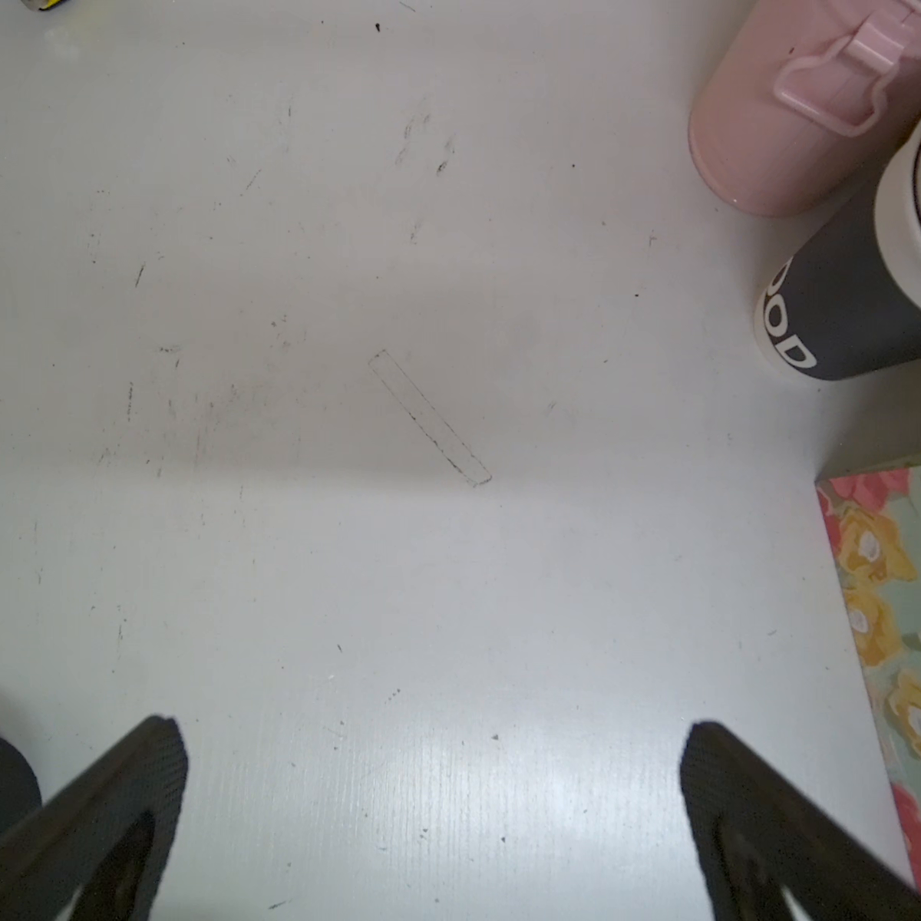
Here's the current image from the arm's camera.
Fingertips: closer than 20 inches to the pink tumbler located at (831, 71)?
A. Yes
B. No
A.
